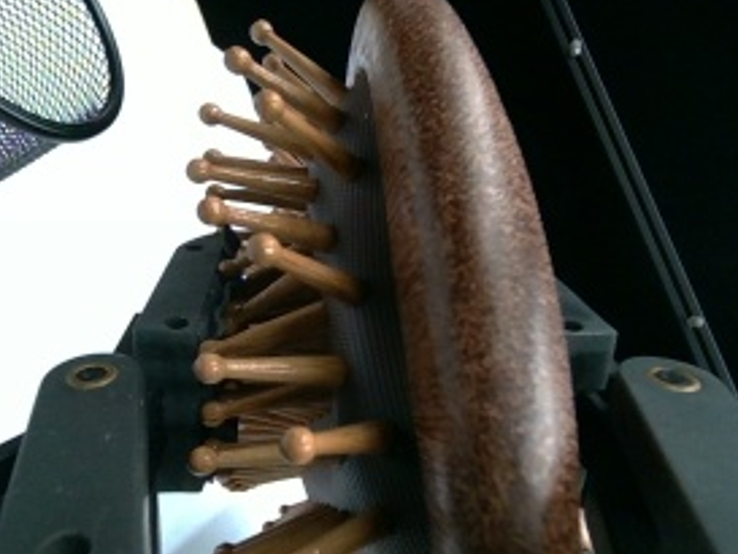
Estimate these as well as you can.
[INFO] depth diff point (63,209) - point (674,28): -32 inches
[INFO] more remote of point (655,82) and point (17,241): point (655,82)
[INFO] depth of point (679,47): 43 inches
